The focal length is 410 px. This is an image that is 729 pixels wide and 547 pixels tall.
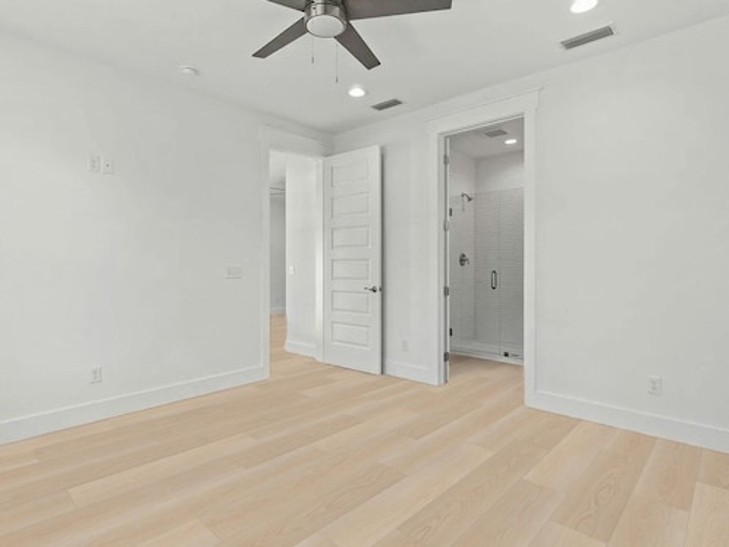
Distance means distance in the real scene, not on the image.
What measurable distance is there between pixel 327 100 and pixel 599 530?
12.3 feet

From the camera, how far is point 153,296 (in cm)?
343

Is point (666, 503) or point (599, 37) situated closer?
point (666, 503)

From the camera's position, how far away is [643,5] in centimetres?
252

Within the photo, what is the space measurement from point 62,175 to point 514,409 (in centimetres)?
389

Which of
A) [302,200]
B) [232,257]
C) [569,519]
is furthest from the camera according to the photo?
[302,200]

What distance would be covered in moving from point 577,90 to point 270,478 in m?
3.47

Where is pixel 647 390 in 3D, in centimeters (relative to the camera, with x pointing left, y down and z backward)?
(-197, 82, -294)

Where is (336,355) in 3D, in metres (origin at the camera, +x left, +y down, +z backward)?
(0.34, 0.97, -4.86)

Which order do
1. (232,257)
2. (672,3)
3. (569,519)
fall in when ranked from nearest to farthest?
(569,519), (672,3), (232,257)

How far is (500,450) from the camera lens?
2625 millimetres

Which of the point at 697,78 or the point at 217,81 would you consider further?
the point at 217,81

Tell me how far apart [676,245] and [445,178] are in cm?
201

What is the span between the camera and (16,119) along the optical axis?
272 centimetres

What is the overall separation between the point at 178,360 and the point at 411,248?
2473 millimetres

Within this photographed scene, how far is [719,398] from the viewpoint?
106 inches

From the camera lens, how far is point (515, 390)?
388 centimetres

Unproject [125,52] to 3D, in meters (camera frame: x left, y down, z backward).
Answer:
(1.75, -1.62, -2.95)

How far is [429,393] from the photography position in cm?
381

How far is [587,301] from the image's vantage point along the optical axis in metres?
3.21

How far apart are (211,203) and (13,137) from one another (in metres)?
1.47

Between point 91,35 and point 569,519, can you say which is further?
point 91,35

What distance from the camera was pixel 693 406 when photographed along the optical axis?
9.09ft
